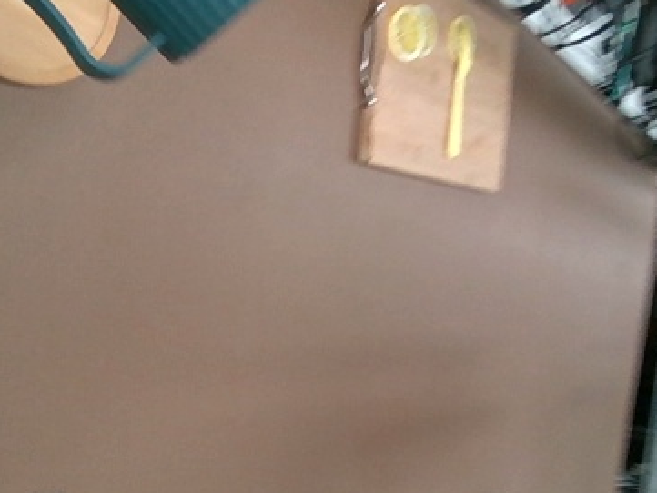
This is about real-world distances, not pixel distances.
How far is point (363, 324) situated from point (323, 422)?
0.121 m

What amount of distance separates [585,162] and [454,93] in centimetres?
57.6

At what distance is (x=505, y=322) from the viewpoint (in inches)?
44.96

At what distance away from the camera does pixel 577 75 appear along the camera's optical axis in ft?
4.226

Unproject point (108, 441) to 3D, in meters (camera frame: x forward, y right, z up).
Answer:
(0.554, -0.174, -0.154)

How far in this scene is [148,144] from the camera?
556 mm

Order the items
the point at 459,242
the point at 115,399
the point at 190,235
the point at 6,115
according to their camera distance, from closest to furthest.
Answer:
the point at 6,115 < the point at 115,399 < the point at 190,235 < the point at 459,242

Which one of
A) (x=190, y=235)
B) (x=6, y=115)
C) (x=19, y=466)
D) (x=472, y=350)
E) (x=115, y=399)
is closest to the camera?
(x=6, y=115)

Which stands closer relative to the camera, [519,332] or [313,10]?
[313,10]

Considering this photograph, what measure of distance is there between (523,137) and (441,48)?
1.048 feet

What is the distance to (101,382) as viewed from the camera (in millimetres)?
544

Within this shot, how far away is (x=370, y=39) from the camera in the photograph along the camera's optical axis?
2.499ft

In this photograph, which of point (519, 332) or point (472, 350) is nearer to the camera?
point (472, 350)

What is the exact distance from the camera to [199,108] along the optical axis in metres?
0.593

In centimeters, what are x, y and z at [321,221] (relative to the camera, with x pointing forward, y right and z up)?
(73.8, -0.8, 2.7)

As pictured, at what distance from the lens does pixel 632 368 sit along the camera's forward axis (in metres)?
1.816

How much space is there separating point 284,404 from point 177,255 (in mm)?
219

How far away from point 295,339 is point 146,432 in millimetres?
193

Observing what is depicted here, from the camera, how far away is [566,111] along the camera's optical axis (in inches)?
49.54

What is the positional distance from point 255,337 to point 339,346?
0.460 feet

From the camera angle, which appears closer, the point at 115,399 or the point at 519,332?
the point at 115,399

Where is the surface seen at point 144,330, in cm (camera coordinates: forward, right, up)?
(57.3, -14.9, -6.8)

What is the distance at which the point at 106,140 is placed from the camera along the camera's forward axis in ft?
1.724
